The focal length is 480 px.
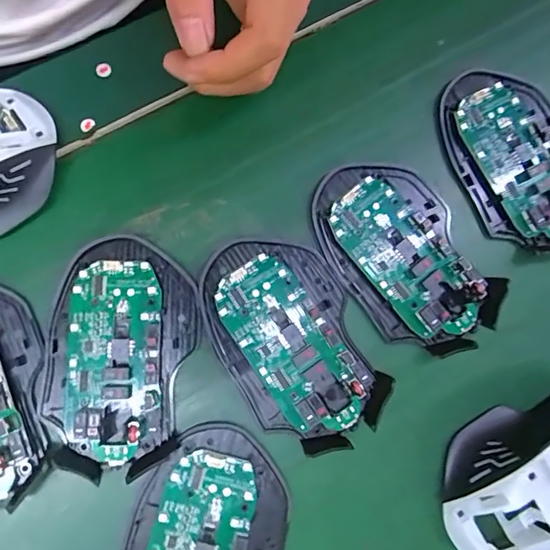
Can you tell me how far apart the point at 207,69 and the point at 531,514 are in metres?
0.26

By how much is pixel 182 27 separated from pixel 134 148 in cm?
8.2

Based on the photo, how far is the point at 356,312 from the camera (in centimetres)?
26.7

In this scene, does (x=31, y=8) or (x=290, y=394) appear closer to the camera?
(x=290, y=394)

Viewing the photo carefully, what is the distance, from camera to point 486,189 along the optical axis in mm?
274

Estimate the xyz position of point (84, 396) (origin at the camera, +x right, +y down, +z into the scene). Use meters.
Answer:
(-0.094, 0.060, 0.237)

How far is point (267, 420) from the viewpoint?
253 mm

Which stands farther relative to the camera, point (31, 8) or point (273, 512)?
point (31, 8)

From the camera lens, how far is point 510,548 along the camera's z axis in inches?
9.53

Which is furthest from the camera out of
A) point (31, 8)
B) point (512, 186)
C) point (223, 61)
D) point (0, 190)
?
point (31, 8)

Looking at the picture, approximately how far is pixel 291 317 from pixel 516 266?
140mm

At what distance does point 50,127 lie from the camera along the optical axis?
0.25m

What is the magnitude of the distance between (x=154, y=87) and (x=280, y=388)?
0.18 meters

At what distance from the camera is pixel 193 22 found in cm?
21.6

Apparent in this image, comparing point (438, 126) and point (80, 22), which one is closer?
point (438, 126)

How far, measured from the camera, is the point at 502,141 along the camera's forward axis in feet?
0.90

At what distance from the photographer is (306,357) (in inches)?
9.61

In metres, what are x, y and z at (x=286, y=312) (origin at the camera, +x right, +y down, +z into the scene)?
(0.006, 0.020, 0.250)

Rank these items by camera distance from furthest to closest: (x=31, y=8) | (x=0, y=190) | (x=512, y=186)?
(x=31, y=8) > (x=512, y=186) > (x=0, y=190)

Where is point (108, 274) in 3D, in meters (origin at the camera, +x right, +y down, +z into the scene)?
(-0.086, 0.000, 0.246)

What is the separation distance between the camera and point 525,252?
0.28m

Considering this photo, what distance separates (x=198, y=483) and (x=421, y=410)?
16.8cm

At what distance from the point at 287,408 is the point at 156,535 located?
0.286 ft
